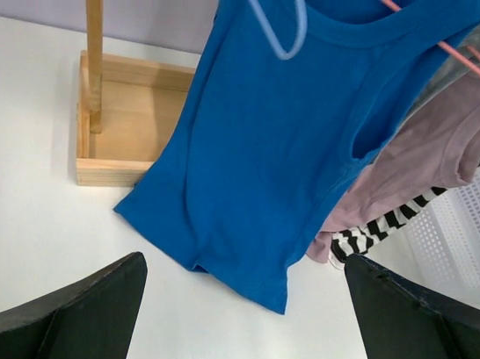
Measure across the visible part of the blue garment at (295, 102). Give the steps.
Real size ≈ 26.7 cm
Edge pixels: (208, 41), (373, 157)
Apparent size = sqrt((373 - 208)^2 + (157 - 41)^2) = 202 px
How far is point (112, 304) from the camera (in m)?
0.11
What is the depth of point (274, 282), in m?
0.52
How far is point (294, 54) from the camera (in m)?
0.42
